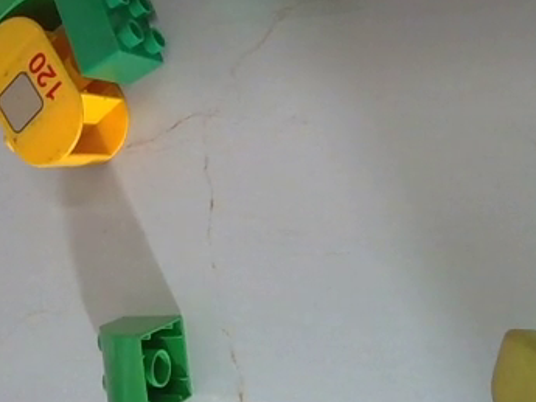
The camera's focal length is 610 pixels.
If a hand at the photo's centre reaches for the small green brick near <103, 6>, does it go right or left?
left
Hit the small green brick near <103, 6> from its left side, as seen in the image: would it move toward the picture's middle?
yes
